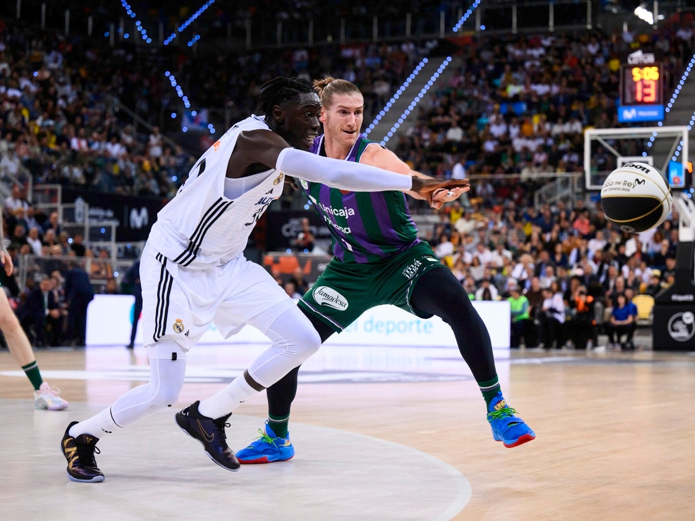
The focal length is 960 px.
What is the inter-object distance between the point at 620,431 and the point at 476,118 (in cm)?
2247

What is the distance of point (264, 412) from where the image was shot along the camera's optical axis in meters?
7.45

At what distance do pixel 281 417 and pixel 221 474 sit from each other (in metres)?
0.62

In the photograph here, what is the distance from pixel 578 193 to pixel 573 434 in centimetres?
1659

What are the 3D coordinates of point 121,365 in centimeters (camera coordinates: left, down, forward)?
(303, 140, 1288)

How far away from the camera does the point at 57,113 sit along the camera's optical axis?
25307 mm

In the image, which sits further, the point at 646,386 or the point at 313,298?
the point at 646,386

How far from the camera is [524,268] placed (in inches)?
832

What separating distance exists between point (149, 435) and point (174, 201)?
1979 mm

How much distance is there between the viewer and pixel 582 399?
28.8 ft

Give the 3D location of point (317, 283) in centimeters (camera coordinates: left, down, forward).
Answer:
(17, 13, 556)

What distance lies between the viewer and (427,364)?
1383cm

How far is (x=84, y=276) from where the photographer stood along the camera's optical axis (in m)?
17.9

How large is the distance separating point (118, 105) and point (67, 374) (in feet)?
60.0

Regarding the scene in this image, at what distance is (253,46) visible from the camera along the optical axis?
32.6 meters

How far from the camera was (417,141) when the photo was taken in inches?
1096

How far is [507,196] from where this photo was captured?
74.7 ft

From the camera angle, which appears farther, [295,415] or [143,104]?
[143,104]

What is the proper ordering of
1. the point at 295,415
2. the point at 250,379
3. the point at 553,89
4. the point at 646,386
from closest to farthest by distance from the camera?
the point at 250,379, the point at 295,415, the point at 646,386, the point at 553,89

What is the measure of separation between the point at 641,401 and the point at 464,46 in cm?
2387

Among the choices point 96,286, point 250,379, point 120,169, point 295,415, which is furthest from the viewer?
point 120,169

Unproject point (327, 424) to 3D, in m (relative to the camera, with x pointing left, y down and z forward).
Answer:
(0.14, 1.16, 6.78)
